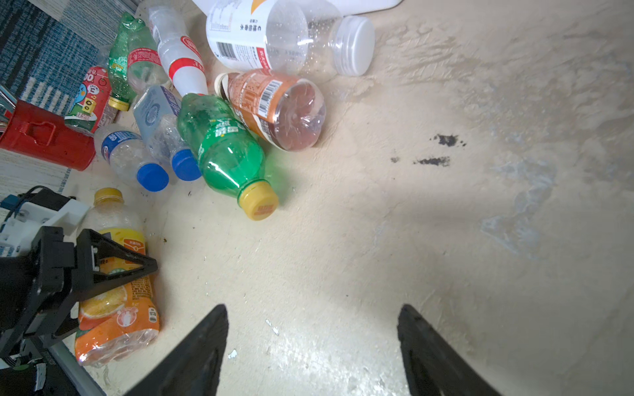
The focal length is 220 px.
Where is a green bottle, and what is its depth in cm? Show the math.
Location: (228, 151)
Edge pixels: (202, 174), (252, 136)
Size in the image = √((252 − 202)² + (174 − 136)²) = 63 px
Physical size ≈ 5.5 cm
Depth = focal length × physical size ÷ size in the image = 220 × 5.5 ÷ 63 = 19.2 cm
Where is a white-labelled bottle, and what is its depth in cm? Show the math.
Location: (179, 55)
Edge pixels: (160, 59), (194, 44)
Size in the image = √((194 − 160)² + (59 − 44)²) = 37 px
Physical size ≈ 5.1 cm
Depth = focal length × physical size ÷ size in the image = 220 × 5.1 ÷ 37 = 30.3 cm
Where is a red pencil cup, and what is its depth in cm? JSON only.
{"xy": [60, 142], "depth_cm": 42.8}
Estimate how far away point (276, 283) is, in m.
0.20
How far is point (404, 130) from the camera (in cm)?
18.5
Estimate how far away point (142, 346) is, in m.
0.25
